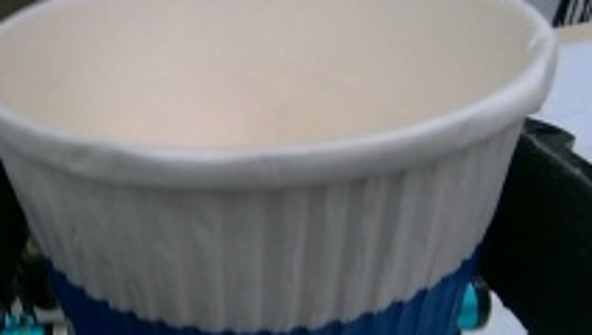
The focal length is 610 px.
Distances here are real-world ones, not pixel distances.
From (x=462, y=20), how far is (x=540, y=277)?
38 millimetres

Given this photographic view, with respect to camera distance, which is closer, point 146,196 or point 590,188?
point 146,196

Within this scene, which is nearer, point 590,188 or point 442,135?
point 442,135

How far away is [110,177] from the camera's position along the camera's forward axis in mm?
55

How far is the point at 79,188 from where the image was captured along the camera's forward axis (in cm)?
5.8

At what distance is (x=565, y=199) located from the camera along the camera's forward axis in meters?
0.087

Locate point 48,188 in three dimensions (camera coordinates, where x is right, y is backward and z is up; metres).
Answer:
(-0.026, -0.061, -0.002)

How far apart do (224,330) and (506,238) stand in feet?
0.173

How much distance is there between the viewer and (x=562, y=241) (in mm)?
87

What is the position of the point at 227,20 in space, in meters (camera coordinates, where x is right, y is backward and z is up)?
(-0.013, -0.115, 0.028)

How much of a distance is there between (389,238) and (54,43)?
0.201ft

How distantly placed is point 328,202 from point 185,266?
0.052ft

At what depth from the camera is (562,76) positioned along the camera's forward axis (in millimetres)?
611

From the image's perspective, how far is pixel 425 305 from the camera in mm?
74

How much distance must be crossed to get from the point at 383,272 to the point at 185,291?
0.021 meters

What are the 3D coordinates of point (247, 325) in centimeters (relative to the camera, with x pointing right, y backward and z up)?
(-0.5, -6.4, -1.7)

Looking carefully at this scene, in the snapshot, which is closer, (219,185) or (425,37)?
(219,185)

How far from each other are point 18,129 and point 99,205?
1.2 cm

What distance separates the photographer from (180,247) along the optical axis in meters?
0.059

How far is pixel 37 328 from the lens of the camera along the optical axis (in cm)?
11.7

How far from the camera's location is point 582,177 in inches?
3.37
